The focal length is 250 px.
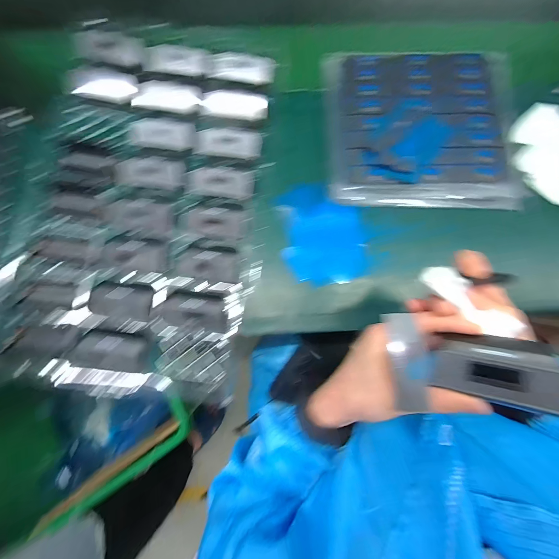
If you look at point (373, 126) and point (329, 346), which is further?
point (373, 126)

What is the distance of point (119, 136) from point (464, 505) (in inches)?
19.90

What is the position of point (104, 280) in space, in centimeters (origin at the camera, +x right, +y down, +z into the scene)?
(-22.0, 0.1, 31.8)

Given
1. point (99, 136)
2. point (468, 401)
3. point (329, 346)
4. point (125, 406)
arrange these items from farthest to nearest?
point (125, 406)
point (99, 136)
point (329, 346)
point (468, 401)

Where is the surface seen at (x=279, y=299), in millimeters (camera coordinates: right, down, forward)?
(0, 26, 329)

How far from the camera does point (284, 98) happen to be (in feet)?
1.214

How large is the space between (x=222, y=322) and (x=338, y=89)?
37.6 cm

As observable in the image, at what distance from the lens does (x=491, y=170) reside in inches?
13.62

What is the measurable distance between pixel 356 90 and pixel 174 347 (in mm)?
441

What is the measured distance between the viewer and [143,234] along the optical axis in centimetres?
31.6

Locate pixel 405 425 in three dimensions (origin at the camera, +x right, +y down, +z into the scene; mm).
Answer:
(109, 126, 217)

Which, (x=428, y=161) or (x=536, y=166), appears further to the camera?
(x=536, y=166)

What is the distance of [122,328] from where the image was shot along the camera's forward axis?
296 millimetres

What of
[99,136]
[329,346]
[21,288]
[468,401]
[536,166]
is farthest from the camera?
[536,166]

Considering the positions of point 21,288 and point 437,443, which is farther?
point 21,288

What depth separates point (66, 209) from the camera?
333 millimetres

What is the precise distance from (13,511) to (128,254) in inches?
30.67

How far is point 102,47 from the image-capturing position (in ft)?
1.159

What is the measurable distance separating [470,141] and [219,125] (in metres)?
0.347

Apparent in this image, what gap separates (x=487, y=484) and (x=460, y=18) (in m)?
1.013

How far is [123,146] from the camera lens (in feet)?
1.121

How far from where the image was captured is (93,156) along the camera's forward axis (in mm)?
338

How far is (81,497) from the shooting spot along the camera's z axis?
427 mm
